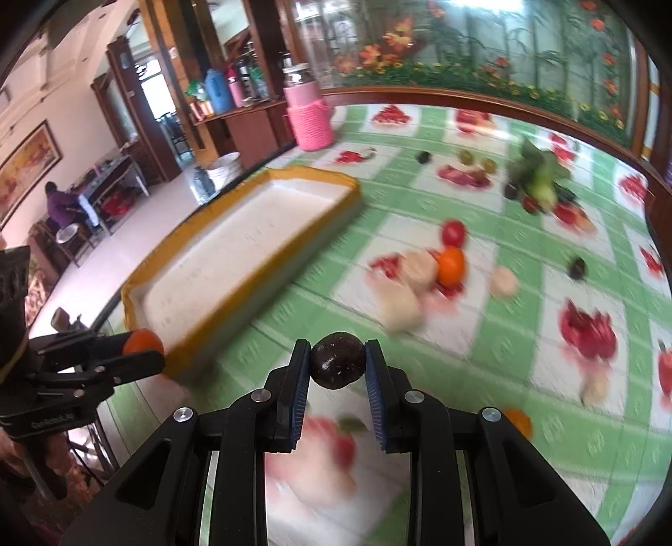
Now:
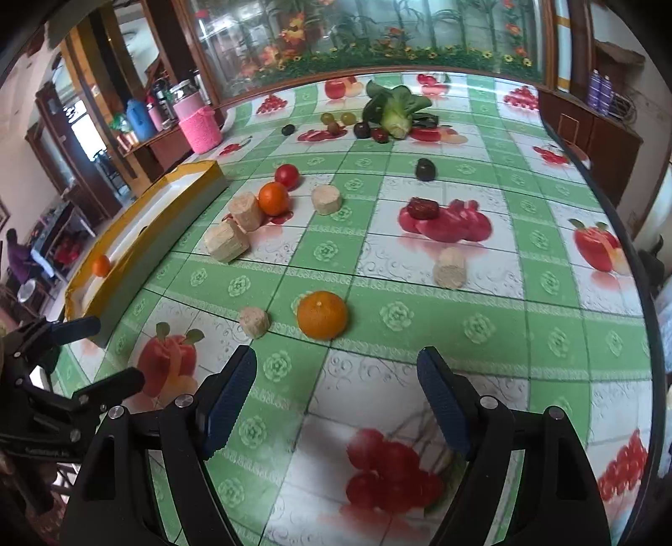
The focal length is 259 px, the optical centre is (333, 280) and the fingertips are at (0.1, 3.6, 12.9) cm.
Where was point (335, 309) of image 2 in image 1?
[522, 420]
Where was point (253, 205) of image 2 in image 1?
[432, 271]
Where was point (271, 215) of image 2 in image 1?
[444, 284]
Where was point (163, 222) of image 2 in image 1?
[295, 247]
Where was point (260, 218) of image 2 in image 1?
[429, 284]
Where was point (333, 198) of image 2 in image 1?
[512, 286]
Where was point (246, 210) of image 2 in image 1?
[425, 276]
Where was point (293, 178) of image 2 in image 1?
[462, 240]
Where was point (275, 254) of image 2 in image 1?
[451, 340]
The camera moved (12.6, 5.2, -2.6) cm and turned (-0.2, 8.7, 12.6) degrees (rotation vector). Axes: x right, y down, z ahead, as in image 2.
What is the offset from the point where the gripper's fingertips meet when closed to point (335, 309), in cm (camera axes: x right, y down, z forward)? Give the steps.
In image 1: (522, 420)
Lens distortion: too large to triangulate
Depth ≈ 15.5 cm
Right of the camera = (x − centre x) × depth / focal length = (335 − 333) × 15.5 / 259 = 0.1 cm
Down from the camera = (y − centre y) × depth / focal length = (309 − 280) × 15.5 / 259 = 1.7 cm
From the fingertips = (right, down, depth) − fingertips = (0.1, 1.7, 15.5) − (0.1, 3.6, 12.9) = (0.0, -1.9, 2.6) cm
Between the fingers? no
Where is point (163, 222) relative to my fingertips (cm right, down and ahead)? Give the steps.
In image 1: (295, 247)
Lens distortion: too large to triangulate
Depth ≈ 25.0 cm
Right of the camera ≈ -20.0 cm
Down from the camera ≈ -6.8 cm
From the fingertips = (right, down, depth) − fingertips = (-20.0, -6.8, 25.0) − (0.1, 3.6, 12.9) = (-20.1, -10.4, 12.1) cm
Between the fingers? no
